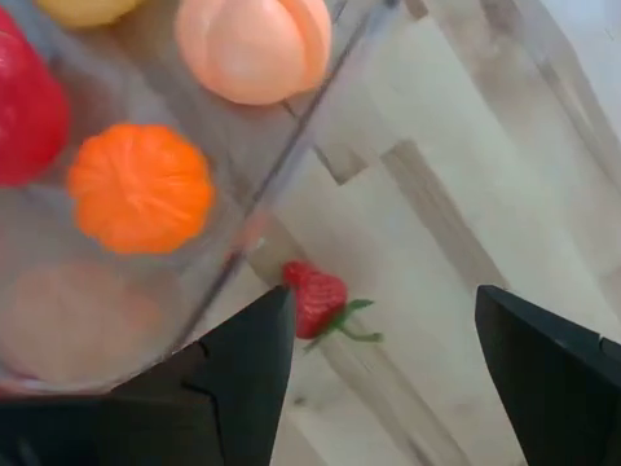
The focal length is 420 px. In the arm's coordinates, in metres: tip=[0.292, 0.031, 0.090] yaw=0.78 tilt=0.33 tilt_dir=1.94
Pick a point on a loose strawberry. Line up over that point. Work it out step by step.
Loose strawberry: at (316, 298)
Spot straight below the gripper: (350, 257)
Offset right in the picture ≈ -0.018 m
Offset up in the picture ≈ -0.014 m
Picture right, in the arm's axes = (cos(yaw), sin(yaw)) = (cos(0.78), sin(0.78)) = (0.711, 0.703)
Picture up, in the arm's axes = (-sin(yaw), cos(yaw)) = (-0.703, 0.711)
Move = offset right · picture right + offset up · picture up = -0.018 · (0.711, 0.703) + (-0.014) · (-0.703, 0.711) = (-0.003, -0.023) m
Target = tip + move = (0.292, 0.031) + (-0.003, -0.023) = (0.289, 0.008) m
Length of the move = √((-0.003)² + (-0.023)²) = 0.023 m
Lined up already (within 0.02 m)? 0.023 ≥ 0.02, so no
